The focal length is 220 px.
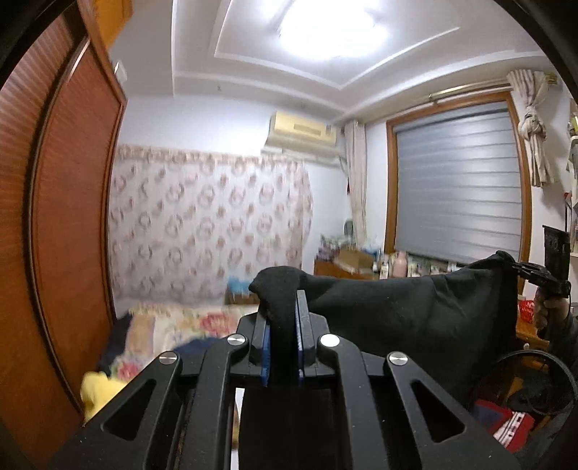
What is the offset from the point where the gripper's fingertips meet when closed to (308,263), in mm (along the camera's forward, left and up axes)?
(2426, -283, -208)

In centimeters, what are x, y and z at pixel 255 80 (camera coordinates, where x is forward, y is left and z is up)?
(176.8, 27.9, 160.3)

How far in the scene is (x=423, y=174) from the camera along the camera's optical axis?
172.7cm

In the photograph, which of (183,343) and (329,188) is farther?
(329,188)

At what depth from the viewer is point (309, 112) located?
231.2 cm

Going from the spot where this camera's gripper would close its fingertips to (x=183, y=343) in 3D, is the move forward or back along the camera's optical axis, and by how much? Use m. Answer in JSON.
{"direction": "forward", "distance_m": 0.880}

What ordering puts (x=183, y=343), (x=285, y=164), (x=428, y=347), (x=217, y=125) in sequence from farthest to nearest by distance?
(x=285, y=164) → (x=217, y=125) → (x=183, y=343) → (x=428, y=347)

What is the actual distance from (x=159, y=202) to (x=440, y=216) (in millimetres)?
2565

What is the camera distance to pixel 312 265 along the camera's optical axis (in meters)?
2.575

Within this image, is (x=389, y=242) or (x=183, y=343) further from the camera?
(x=389, y=242)

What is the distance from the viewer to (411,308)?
16.3cm

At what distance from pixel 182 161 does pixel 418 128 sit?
233.4 cm

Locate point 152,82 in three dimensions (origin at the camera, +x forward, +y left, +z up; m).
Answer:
(1.441, 1.270, 1.534)

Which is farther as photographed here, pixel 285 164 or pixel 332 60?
pixel 285 164

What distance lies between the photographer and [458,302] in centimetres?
17.0

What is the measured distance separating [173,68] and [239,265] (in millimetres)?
2111

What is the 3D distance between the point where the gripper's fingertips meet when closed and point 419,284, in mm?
141

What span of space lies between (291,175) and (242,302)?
140.2 centimetres

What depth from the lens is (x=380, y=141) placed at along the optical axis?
2.112m

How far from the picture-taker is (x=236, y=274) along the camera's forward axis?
223.5 centimetres

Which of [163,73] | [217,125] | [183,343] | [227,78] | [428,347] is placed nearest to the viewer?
[428,347]

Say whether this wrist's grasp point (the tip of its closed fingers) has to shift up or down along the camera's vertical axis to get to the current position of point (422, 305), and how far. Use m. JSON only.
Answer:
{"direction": "down", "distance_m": 0.022}

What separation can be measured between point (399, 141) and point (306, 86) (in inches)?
44.22

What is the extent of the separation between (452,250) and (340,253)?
3.725 ft

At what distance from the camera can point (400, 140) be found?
1927mm

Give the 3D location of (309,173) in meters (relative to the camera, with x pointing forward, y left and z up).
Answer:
(2.422, -0.281, 0.777)

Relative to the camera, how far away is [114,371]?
57.8cm
